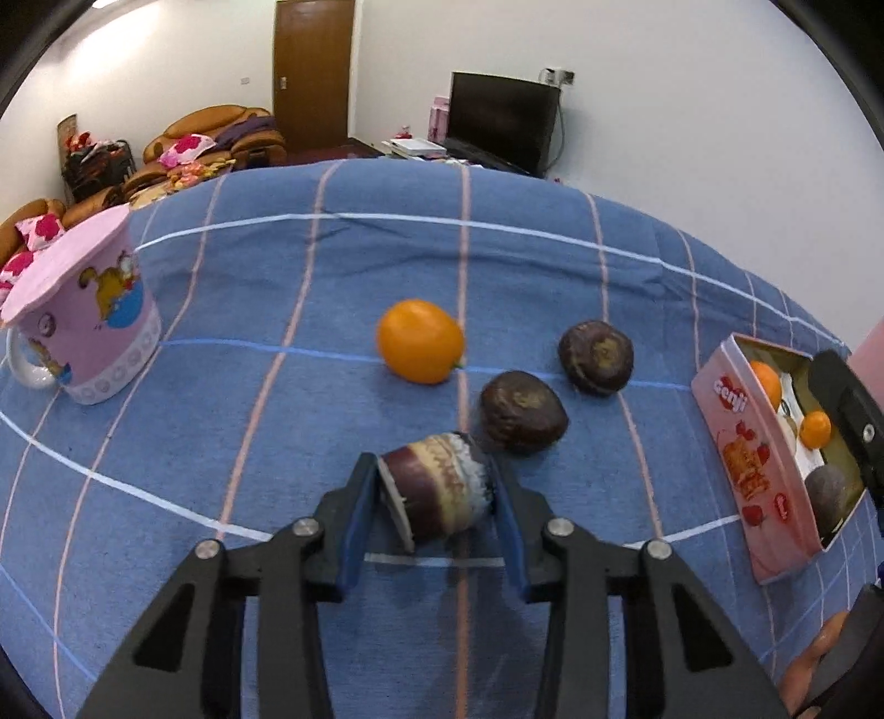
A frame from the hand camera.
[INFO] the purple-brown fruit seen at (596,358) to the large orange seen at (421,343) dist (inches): 3
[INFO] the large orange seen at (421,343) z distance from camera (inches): 6
